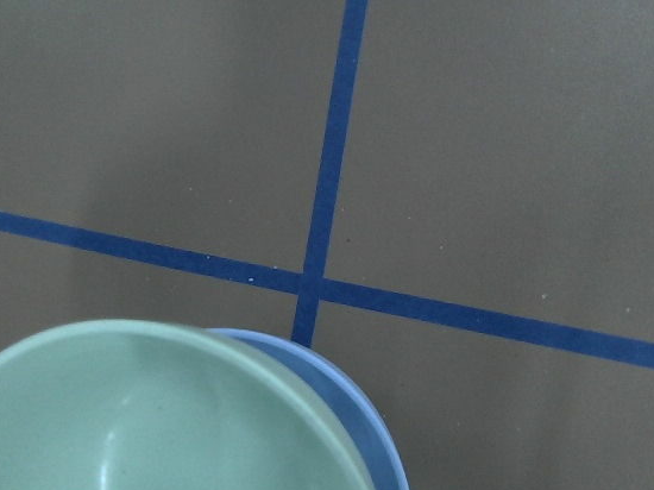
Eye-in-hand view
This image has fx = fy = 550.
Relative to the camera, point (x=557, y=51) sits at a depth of 229 mm.
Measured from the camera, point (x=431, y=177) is 240 mm away.
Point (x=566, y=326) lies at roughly 226 mm from the camera.
